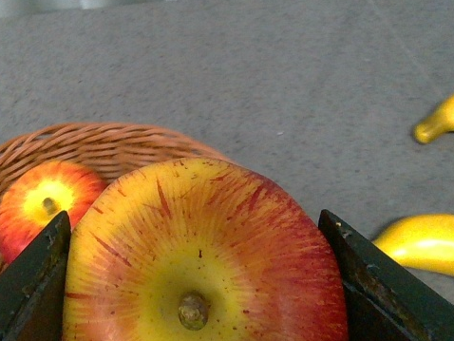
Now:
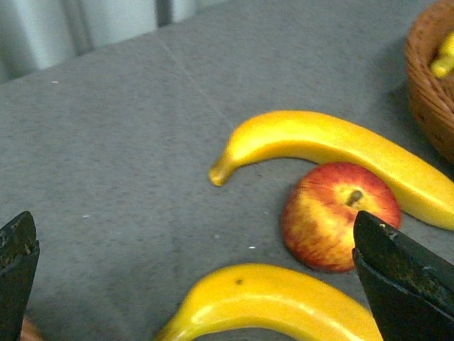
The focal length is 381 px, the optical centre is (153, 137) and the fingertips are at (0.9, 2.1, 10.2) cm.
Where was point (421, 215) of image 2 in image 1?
out of view
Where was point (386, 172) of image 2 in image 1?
out of view
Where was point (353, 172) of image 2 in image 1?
out of view
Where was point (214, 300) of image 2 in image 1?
[427, 238]
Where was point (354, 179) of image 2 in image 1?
out of view
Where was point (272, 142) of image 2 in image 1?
out of view
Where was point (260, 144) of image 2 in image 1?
out of view
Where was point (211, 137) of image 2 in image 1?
[415, 97]
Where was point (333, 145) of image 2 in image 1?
out of view
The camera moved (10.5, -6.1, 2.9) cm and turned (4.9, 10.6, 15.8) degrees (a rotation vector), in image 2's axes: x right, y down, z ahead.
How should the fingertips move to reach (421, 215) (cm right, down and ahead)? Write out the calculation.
Same point in image 1: out of view, so can't triangulate
Depth by eye ≈ 28.4 cm
Right of the camera ≈ 20.2 cm
Down from the camera ≈ 5.8 cm
From the fingertips = (right, down, depth) − fingertips = (20.2, 5.8, 28.4) − (0.9, 2.1, 10.2) = (19.3, 3.7, 18.2) cm
Between the fingers? no
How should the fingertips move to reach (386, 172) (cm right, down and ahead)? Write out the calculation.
Same point in image 1: out of view, so can't triangulate
Depth by eye ≈ 28.7 cm
Right of the camera ≈ 17.7 cm
Down from the camera ≈ 2.6 cm
From the fingertips = (right, down, depth) − fingertips = (17.7, 2.6, 28.7) − (0.9, 2.1, 10.2) = (16.8, 0.5, 18.5) cm
Between the fingers? no
